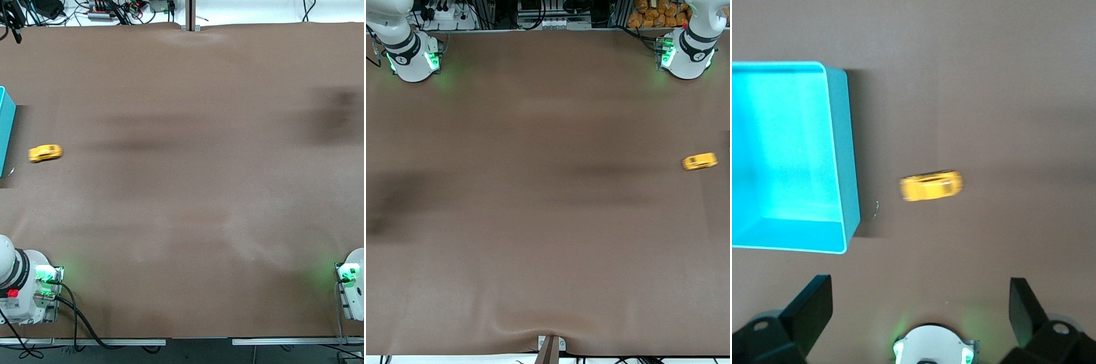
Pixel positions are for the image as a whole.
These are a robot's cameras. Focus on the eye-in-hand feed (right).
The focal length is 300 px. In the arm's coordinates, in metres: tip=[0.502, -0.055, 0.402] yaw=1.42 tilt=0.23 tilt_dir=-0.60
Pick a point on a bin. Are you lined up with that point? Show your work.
Bin: pixel (841, 149)
Spot straight below the gripper: (957, 148)
Offset right in the picture: about -0.192 m
Offset up in the picture: about 0.011 m
Picture right, in the arm's axes = (cos(yaw), sin(yaw)) = (cos(1.42), sin(1.42)) = (0.150, 0.989)
Picture up, in the arm's axes = (-sin(yaw), cos(yaw)) = (-0.989, 0.150)
Move = offset right * picture right + offset up * picture up = -0.192 * (0.150, 0.989) + 0.011 * (-0.989, 0.150) = (-0.040, -0.188) m
Target = tip + move = (0.502, -0.055) + (-0.040, -0.188) = (0.462, -0.243) m
Distance to move = sqrt((-0.040)^2 + (-0.188)^2) = 0.192 m
Lined up (within 0.02 m)? 0.192 >= 0.02, so no
